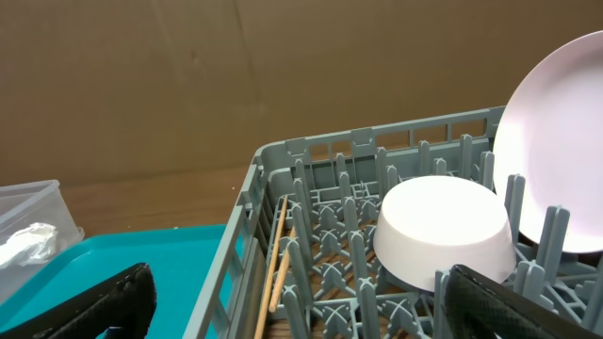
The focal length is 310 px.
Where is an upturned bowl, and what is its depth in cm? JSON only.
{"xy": [443, 231], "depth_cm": 23.4}
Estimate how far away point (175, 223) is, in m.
0.488
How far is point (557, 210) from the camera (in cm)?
22.8
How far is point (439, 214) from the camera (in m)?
0.250
